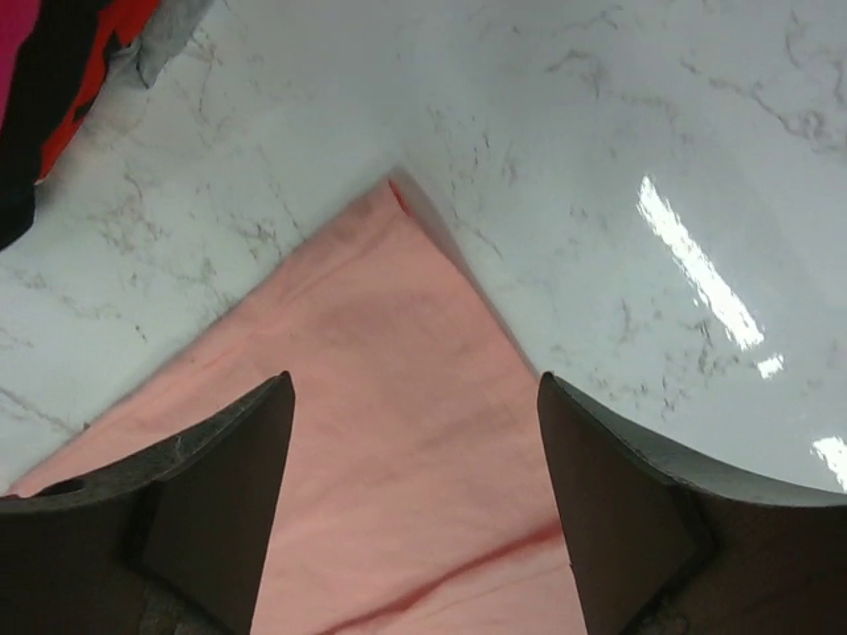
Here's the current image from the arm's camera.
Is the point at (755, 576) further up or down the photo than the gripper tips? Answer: Down.
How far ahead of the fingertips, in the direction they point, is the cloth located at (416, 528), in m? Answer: About 0.014 m.
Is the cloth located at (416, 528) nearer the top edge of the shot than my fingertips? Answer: No.
